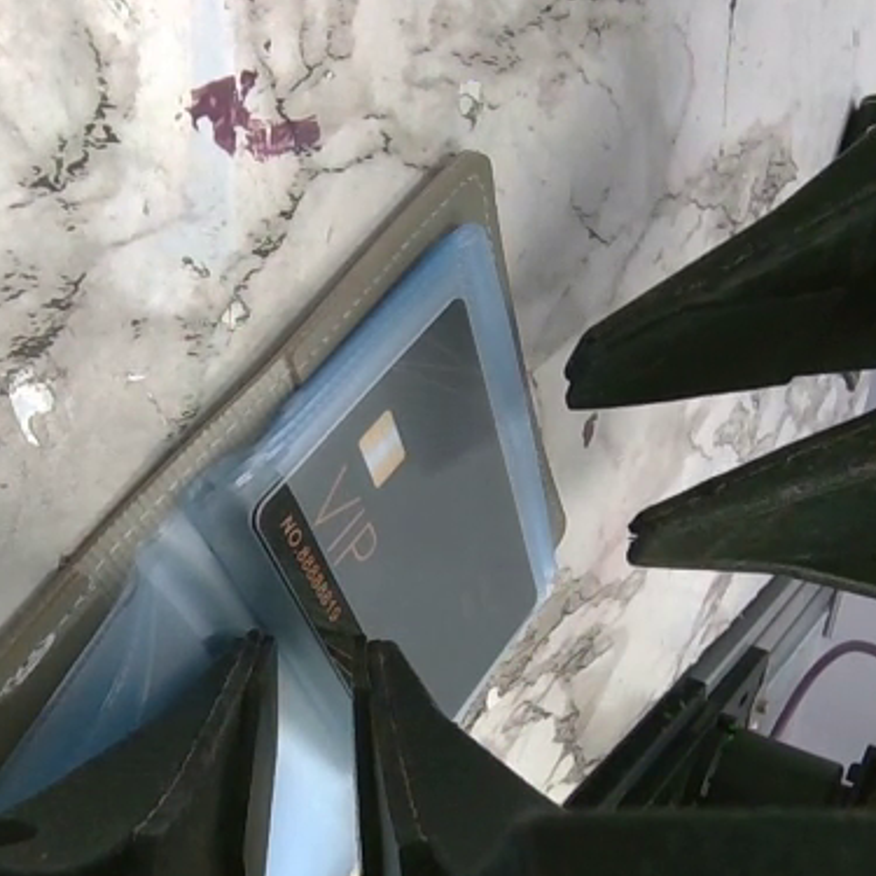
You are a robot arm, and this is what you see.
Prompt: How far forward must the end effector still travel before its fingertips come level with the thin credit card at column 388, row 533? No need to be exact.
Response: Approximately 0.02 m.

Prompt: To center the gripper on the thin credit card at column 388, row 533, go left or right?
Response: Right.

